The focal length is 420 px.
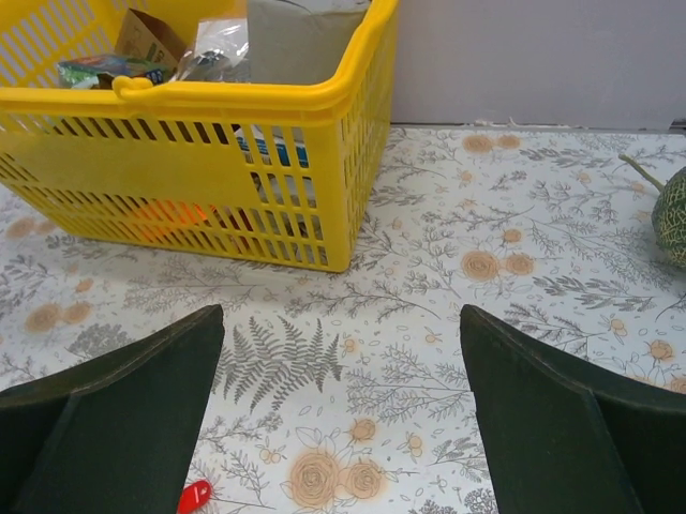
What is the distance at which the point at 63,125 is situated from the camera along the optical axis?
0.34m

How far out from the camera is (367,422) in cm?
36.7

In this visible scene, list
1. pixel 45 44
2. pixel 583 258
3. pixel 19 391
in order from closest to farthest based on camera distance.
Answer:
1. pixel 19 391
2. pixel 583 258
3. pixel 45 44

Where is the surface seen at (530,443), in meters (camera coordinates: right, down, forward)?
(0.042, 0.041, 0.093)

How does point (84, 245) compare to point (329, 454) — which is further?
point (84, 245)

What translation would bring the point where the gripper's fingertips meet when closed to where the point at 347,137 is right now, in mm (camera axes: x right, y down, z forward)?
(5, -112, 166)

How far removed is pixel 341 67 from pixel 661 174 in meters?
0.45

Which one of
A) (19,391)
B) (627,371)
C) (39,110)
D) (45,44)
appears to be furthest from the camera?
(45,44)

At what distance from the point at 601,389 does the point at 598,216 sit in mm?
465

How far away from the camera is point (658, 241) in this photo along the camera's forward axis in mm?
401

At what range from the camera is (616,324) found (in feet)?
1.28

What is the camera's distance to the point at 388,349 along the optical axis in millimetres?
406

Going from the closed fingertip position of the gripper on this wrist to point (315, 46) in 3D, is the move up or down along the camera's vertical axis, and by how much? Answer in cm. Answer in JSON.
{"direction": "up", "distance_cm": 18.8}

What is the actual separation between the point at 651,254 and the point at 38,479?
0.52 metres

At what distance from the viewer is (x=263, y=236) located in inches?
16.66

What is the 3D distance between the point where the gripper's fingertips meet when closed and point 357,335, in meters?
0.28

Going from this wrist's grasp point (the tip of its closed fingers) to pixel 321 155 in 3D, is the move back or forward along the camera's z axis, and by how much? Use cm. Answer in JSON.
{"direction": "forward", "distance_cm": 15.5}

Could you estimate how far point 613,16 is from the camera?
0.47 m

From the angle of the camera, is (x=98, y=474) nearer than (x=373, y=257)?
Yes

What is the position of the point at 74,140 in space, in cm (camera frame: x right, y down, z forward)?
(-23.1, -10.4, 35.8)

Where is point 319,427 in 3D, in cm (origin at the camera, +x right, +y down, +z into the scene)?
(-2.1, 14.6, 36.9)

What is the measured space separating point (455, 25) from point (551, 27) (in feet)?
0.37

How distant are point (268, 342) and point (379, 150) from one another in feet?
0.89

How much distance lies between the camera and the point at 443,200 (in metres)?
0.51

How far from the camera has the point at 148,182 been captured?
387 mm

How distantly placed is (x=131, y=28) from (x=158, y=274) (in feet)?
1.08
